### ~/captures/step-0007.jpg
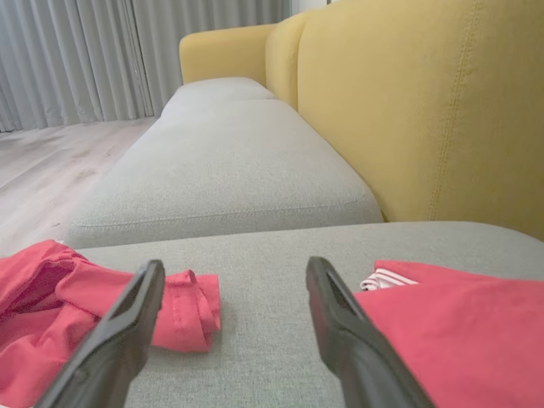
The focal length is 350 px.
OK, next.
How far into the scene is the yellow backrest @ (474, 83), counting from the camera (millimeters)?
496 mm
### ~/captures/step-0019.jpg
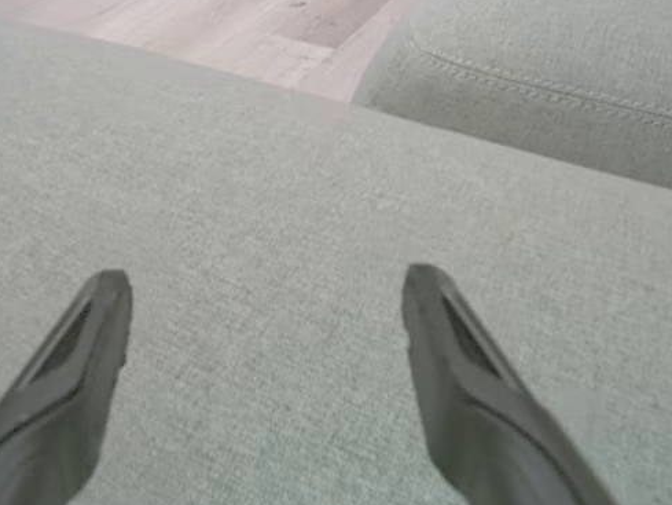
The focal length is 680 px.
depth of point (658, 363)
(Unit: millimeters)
198 mm
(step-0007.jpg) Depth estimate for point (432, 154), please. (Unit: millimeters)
557 mm
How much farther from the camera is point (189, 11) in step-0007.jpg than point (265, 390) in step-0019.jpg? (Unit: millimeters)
3083 mm
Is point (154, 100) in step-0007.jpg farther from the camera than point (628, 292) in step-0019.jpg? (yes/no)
yes
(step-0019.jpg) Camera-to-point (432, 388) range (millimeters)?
92 mm
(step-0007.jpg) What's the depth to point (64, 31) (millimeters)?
3165 mm
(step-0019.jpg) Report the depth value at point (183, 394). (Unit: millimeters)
174 mm
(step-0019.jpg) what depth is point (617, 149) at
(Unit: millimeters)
417 mm
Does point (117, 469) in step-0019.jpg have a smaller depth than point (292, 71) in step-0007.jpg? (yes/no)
yes
